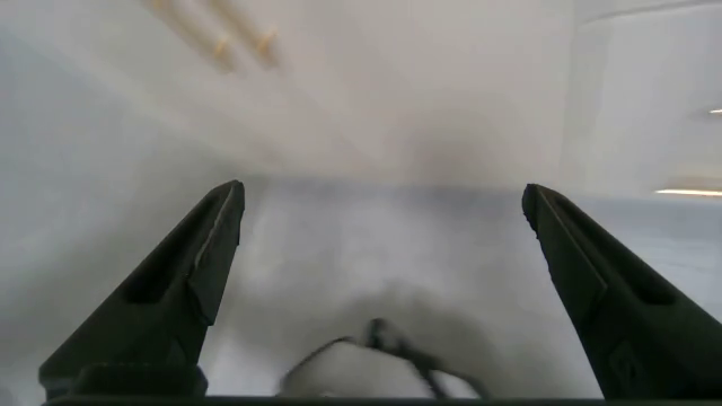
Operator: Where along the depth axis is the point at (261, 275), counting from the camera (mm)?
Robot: 1089 millimeters
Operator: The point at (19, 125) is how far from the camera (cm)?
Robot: 64.3 centimeters
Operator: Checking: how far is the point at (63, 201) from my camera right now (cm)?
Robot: 71.4 centimeters
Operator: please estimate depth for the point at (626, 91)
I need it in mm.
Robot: 429 millimeters
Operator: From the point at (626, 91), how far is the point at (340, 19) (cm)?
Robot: 34.5 centimeters
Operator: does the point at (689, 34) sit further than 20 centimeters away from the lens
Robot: yes
